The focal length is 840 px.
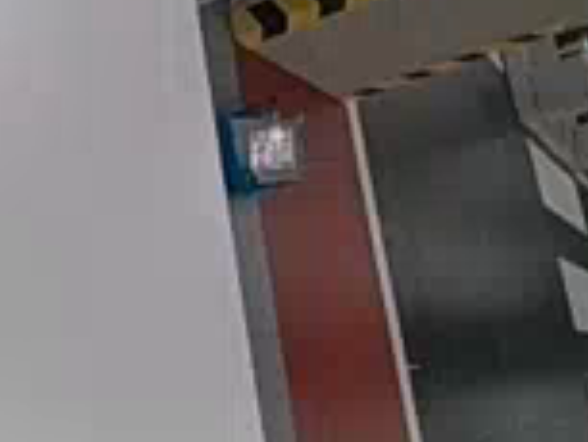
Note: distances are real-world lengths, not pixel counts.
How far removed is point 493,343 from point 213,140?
13.538ft

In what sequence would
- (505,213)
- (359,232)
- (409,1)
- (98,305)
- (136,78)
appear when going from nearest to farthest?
(98,305), (136,78), (409,1), (359,232), (505,213)

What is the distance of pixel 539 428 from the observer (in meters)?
4.85

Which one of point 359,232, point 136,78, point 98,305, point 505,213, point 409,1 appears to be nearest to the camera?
point 98,305

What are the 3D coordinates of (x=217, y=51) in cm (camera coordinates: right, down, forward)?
(-23.3, -49.7, 242.5)

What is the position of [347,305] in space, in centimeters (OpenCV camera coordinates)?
(17.3, 29.4, 299.7)

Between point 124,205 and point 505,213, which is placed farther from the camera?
point 505,213

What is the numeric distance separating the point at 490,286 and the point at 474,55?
6.472 ft

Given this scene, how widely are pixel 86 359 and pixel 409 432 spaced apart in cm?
294.6

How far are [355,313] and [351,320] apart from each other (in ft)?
0.16

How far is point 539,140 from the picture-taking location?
7.24 metres

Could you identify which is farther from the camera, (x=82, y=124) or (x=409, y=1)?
(x=409, y=1)

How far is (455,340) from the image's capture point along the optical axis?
395.8cm

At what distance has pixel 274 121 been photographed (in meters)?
2.31

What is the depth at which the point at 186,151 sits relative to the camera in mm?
512

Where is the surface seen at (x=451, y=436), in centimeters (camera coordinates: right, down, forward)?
(62.8, 88.3, 359.7)

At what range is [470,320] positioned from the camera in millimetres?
4227

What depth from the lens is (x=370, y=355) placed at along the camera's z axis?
10.083 feet

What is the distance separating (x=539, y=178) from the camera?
6.81 meters

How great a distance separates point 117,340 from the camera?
0.41m

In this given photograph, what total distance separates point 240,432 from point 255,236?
1.98m

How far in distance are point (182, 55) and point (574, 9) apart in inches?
97.93
